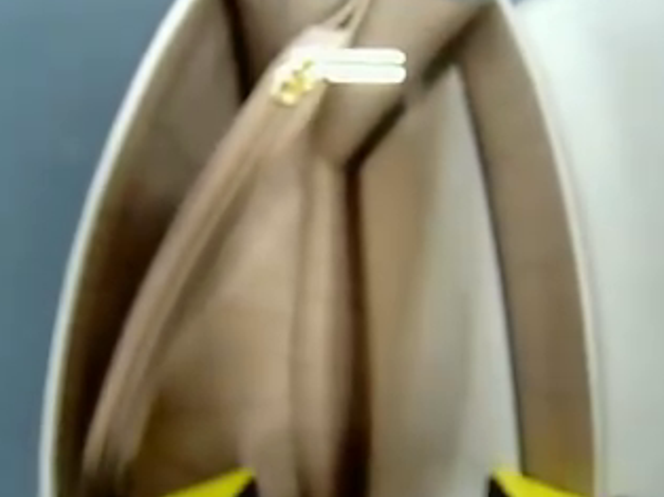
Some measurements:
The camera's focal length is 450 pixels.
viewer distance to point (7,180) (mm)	154
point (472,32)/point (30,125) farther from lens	point (30,125)
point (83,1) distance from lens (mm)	177
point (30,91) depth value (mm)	163
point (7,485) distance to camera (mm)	130
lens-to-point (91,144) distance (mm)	170
